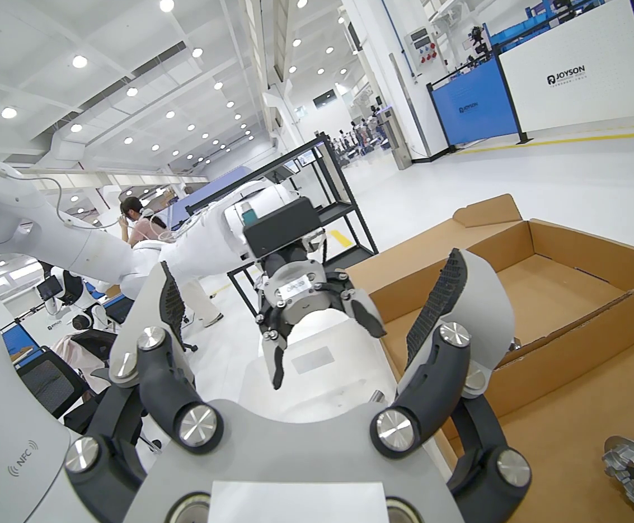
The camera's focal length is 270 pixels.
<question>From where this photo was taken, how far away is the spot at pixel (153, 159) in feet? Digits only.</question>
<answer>18.6</answer>
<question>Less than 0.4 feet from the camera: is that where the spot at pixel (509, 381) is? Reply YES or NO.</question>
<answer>NO</answer>
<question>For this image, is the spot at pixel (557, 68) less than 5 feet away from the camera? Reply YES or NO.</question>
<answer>NO</answer>
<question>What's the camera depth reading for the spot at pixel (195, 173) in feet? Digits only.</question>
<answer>19.0</answer>
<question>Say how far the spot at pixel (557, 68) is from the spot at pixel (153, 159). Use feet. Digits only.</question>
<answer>22.4</answer>
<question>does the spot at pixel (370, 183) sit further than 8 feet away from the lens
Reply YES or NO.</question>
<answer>YES</answer>
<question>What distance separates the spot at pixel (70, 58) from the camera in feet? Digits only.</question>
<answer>10.2</answer>
